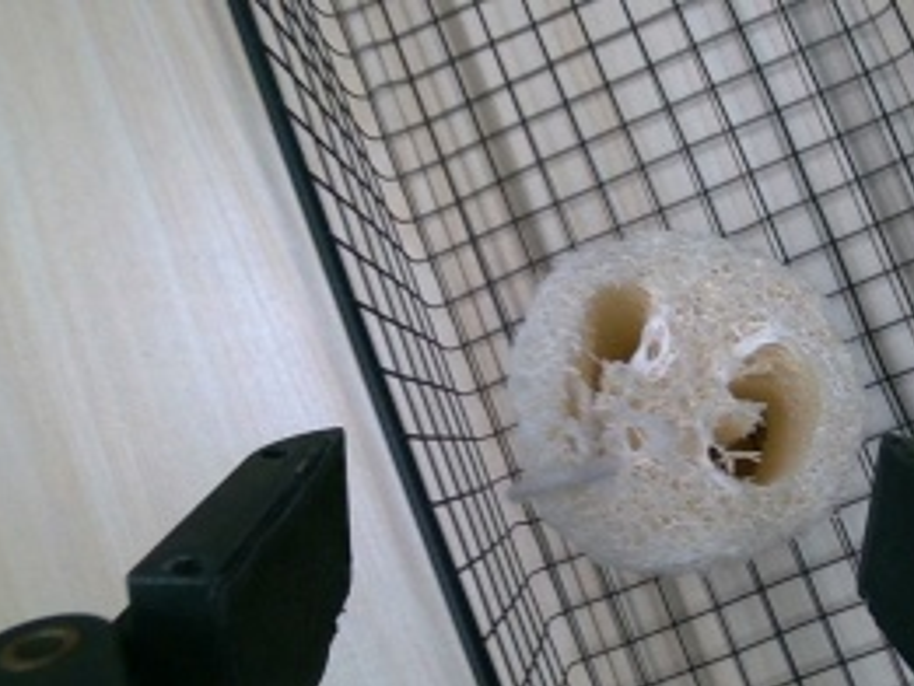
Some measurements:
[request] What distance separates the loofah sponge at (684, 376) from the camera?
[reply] 12.9 cm
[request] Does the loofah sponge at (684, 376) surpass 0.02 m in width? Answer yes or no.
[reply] Yes
